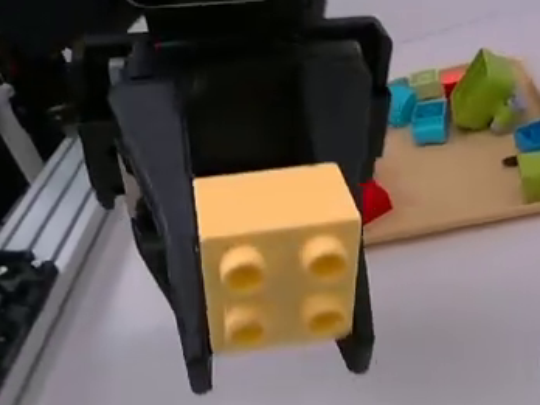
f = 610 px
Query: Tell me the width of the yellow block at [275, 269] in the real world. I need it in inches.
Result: Approximately 1.2 inches
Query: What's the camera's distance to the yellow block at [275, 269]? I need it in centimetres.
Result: Approximately 11.9 centimetres
